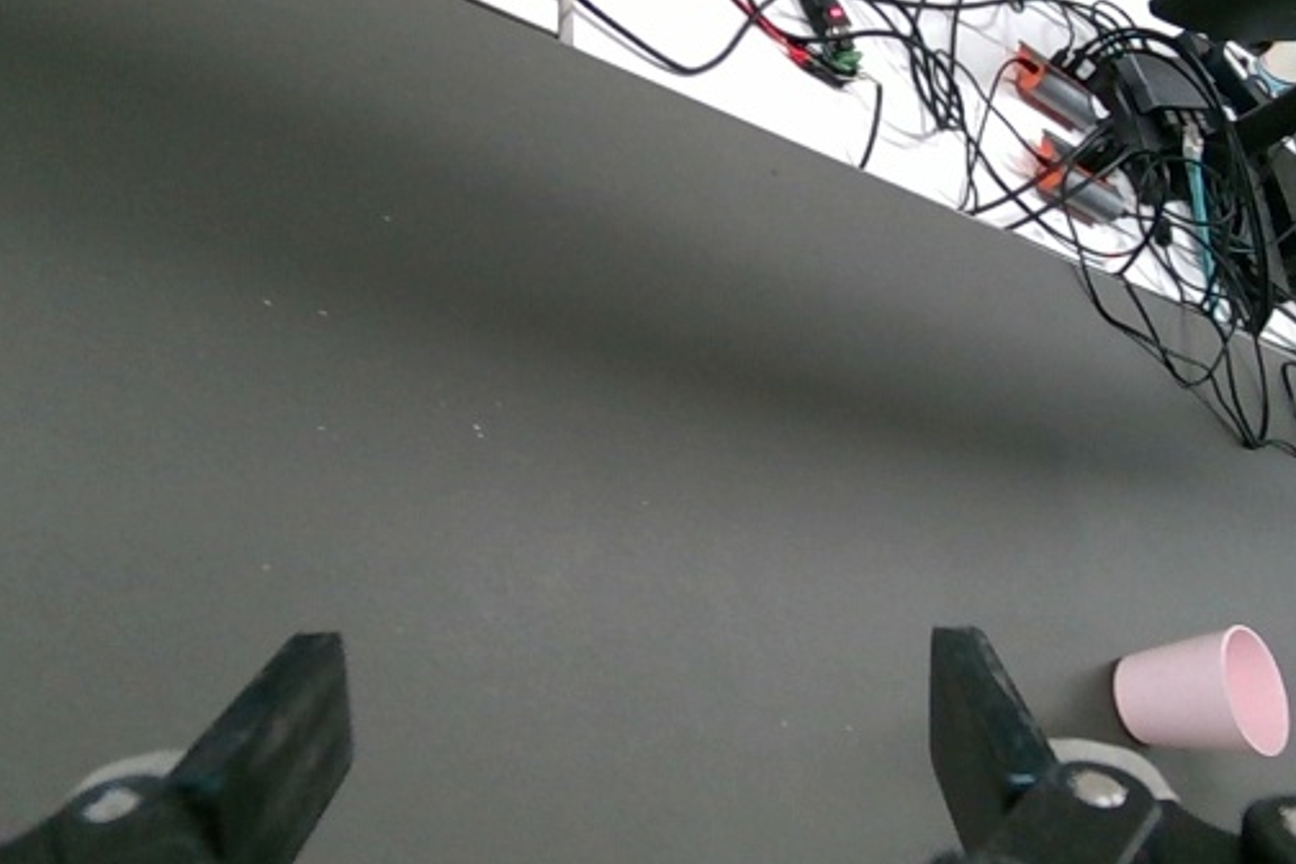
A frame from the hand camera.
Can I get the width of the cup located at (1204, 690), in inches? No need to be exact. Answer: 3 in.
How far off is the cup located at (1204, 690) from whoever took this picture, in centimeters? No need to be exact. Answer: 62 cm.
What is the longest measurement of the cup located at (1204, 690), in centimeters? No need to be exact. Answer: 11 cm.
